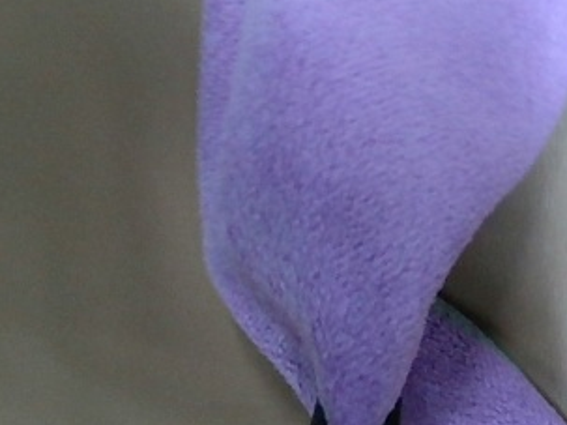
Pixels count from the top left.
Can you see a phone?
no
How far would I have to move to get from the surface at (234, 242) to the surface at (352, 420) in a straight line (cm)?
roughly 5.0 cm
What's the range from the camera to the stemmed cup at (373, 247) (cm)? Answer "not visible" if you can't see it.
not visible
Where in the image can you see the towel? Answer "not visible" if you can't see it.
(367, 107)
